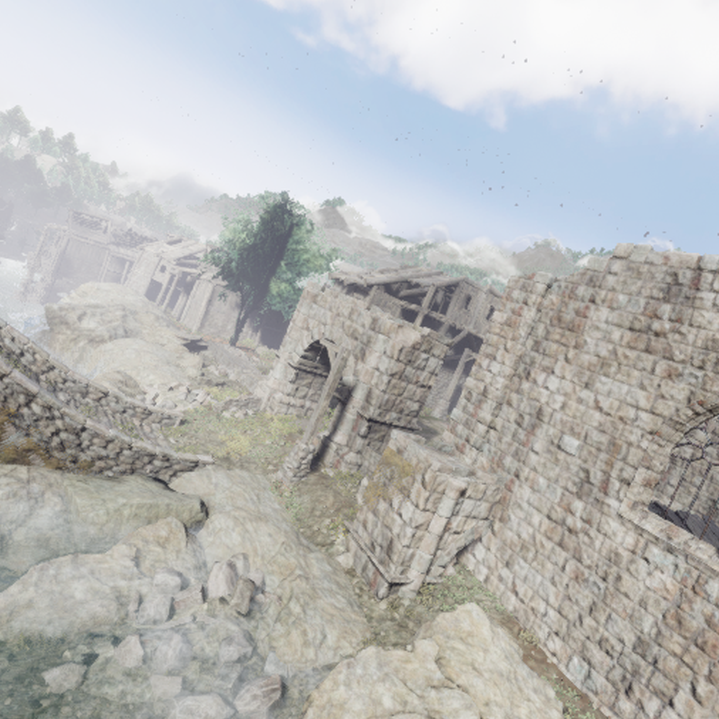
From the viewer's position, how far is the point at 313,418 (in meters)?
15.6

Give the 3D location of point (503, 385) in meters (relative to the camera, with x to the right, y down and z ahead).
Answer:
(4.11, 0.76, 12.83)

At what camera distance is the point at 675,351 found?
9910mm

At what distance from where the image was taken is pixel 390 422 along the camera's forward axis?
17.0 m

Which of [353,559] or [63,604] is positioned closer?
[63,604]

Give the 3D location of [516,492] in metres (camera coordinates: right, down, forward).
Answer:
(4.18, 3.54, 12.00)

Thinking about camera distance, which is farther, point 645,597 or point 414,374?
point 414,374

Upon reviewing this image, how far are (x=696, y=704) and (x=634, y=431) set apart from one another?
504 centimetres

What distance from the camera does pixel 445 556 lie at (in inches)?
464

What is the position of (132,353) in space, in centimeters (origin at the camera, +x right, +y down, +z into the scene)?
(-1242, -33, 2528)

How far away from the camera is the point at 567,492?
36.0 feet

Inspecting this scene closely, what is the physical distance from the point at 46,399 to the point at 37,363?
378cm

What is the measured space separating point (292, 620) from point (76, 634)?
4.10m

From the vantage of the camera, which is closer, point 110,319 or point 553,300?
point 553,300

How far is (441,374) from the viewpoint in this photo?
31.0m

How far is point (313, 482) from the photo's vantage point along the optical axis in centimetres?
1556

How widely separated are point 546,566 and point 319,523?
6.40m

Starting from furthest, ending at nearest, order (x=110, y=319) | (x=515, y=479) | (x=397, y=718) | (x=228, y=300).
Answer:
(x=228, y=300), (x=110, y=319), (x=515, y=479), (x=397, y=718)

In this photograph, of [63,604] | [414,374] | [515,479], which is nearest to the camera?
[63,604]

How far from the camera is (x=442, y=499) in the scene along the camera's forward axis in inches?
441

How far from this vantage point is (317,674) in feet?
29.7

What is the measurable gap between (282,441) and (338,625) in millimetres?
8990

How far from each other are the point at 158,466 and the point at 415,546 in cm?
822
